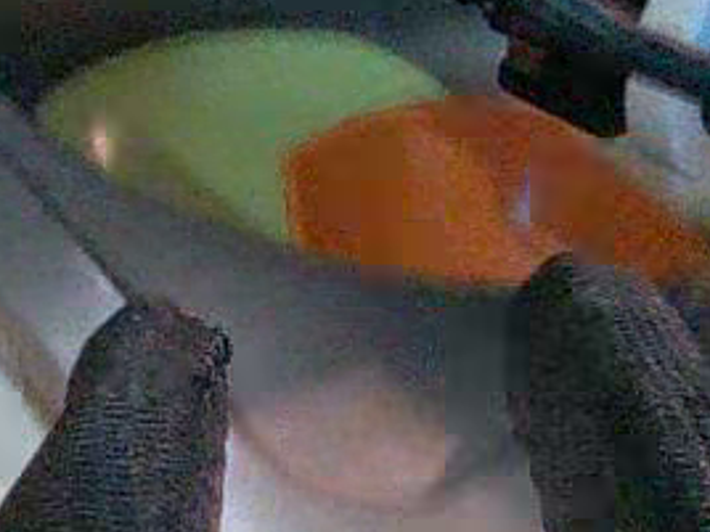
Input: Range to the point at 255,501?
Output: 0.146 metres
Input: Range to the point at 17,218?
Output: 0.188 metres
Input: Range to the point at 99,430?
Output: 0.076 metres
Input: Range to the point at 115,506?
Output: 0.069 metres
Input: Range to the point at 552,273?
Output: 0.101 metres
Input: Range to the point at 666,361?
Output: 0.082 metres
